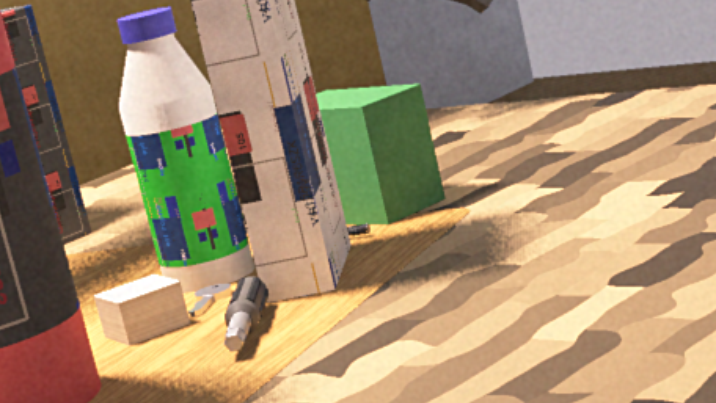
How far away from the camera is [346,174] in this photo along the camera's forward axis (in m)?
1.036

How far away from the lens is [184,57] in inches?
37.94

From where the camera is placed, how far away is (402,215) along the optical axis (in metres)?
1.032

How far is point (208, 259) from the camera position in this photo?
0.967 metres

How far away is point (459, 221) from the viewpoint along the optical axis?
0.995m

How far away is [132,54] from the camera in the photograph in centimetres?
95.9

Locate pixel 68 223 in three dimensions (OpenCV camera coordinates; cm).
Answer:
(-19.4, 1.5, 118.5)

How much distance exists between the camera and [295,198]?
2.941 ft

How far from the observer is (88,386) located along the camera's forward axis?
813mm

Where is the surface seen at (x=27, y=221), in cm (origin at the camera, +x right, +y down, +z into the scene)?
(-14.7, 0.9, 78.6)

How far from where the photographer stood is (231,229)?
973mm
